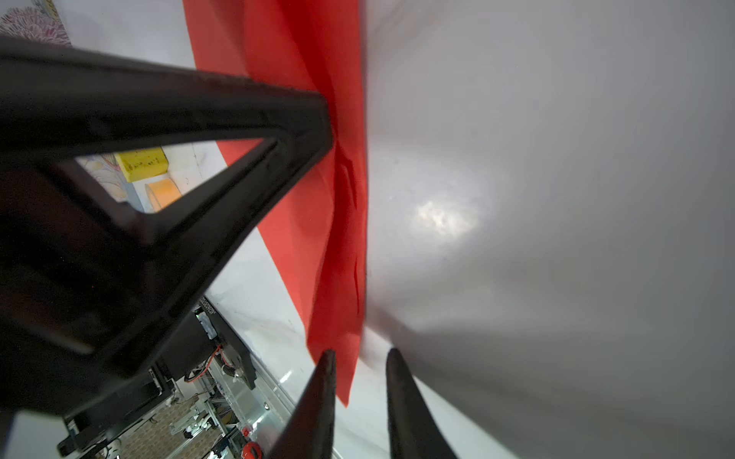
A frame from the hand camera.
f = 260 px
(1) Pixel <332, 441> and pixel <547, 406>: which one is nearer to the camera?
Solution: Pixel <547, 406>
(2) How far from the camera would you say pixel <639, 280> is?
Solution: 0.043 m
(3) Estimate depth: pixel <139, 171>.
Solution: 0.215 m
